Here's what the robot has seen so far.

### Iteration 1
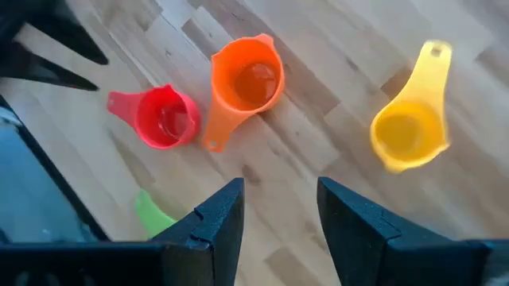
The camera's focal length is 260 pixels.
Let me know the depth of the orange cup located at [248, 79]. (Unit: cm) about 34.4cm
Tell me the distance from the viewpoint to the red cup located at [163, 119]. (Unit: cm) about 37.5cm

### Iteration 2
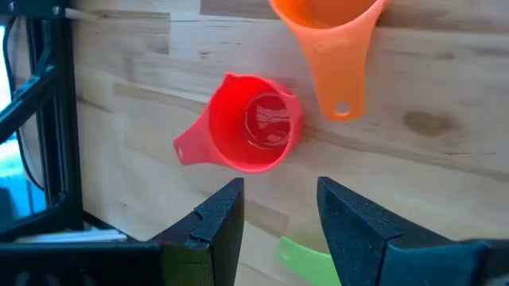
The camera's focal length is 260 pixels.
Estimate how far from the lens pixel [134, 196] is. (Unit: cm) about 36.8cm
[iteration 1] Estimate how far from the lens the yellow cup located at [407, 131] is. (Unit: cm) about 30.4cm
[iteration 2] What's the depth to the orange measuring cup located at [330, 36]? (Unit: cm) about 16.0cm
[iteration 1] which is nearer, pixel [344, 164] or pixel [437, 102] pixel [437, 102]
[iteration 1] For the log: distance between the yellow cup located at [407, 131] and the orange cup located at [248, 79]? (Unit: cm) about 20.7cm
